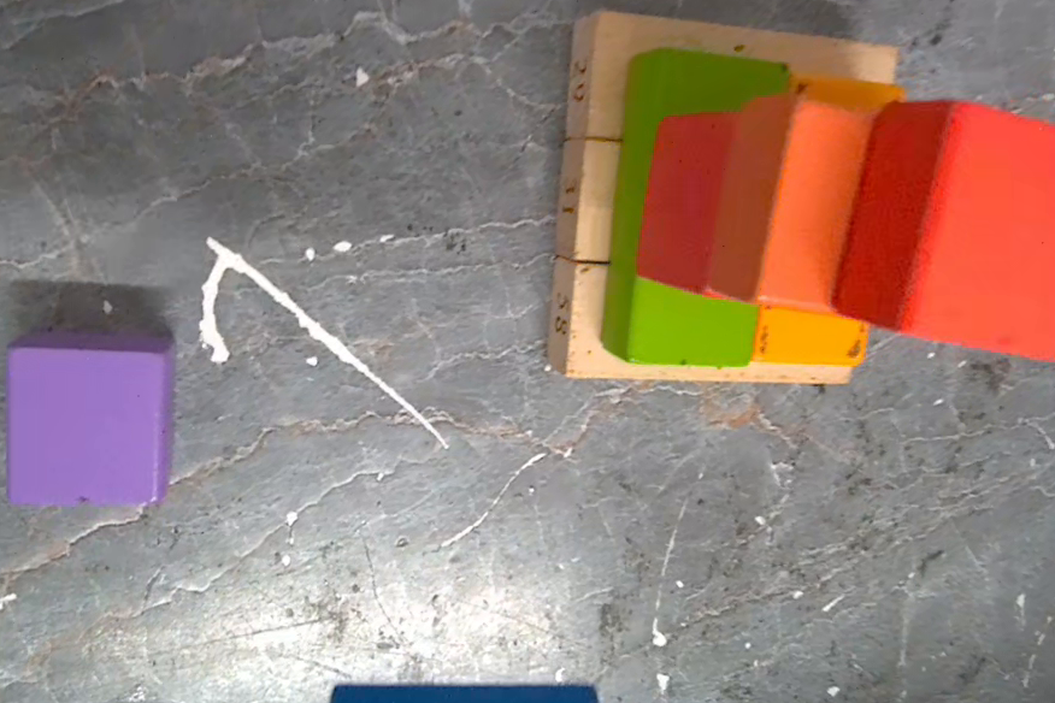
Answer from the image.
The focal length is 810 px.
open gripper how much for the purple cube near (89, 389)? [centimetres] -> 3.0 cm
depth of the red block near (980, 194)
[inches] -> 4.3 in
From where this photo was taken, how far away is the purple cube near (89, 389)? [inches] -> 6.3 in
